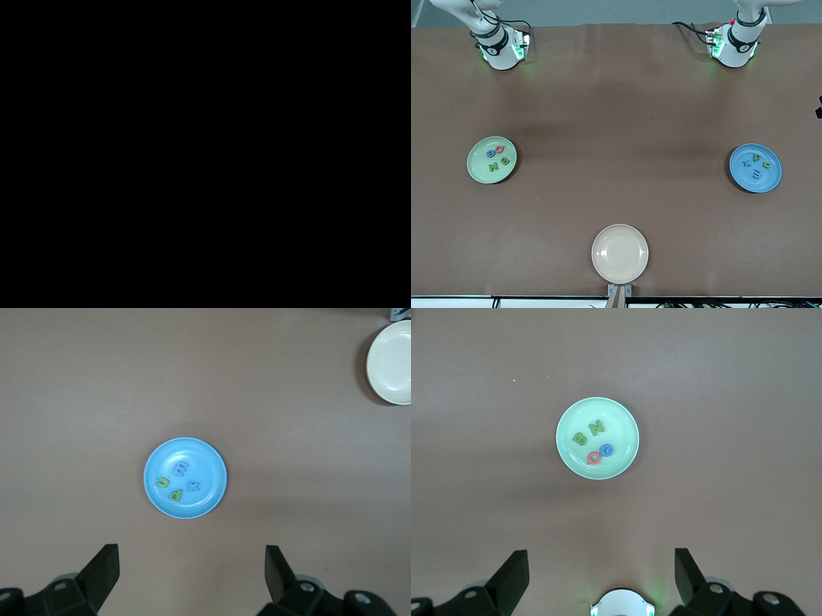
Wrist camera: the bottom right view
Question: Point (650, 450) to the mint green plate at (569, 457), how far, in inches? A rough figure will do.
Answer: Approximately 8 inches.

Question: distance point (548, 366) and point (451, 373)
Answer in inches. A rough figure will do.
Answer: I'd say 9 inches.

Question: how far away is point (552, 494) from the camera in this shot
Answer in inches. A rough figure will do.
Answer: The depth is 26 inches.

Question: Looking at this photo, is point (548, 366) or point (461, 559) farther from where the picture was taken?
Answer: Point (461, 559) sits farther back.

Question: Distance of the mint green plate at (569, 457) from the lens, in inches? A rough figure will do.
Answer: 24 inches.

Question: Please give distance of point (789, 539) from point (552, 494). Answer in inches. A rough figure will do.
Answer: approx 25 inches

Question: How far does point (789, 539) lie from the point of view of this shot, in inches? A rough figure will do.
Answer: That's 26 inches.

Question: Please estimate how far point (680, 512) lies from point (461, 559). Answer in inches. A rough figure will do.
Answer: My estimate is 25 inches.

